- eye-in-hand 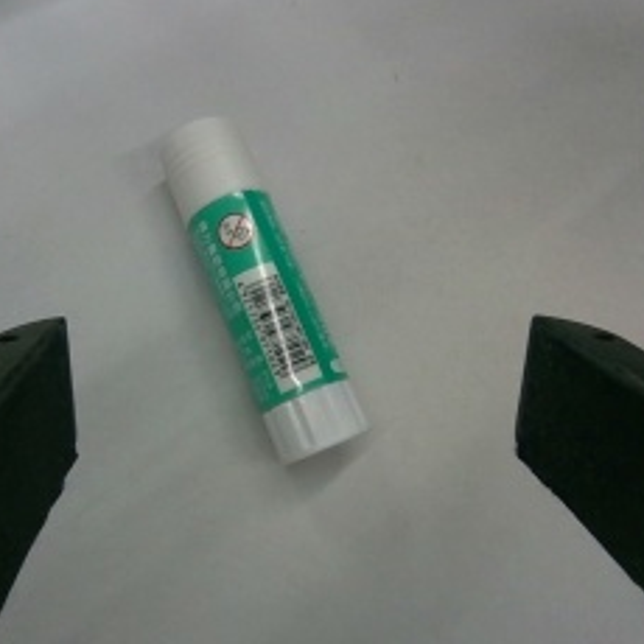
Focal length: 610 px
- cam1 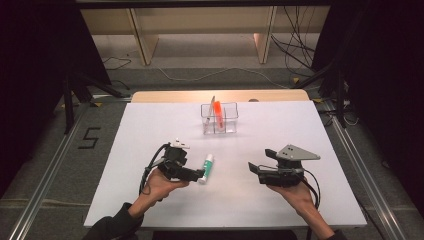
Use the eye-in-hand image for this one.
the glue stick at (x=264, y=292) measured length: 3.7 in.
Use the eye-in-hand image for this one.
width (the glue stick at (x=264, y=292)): 0.9 in.
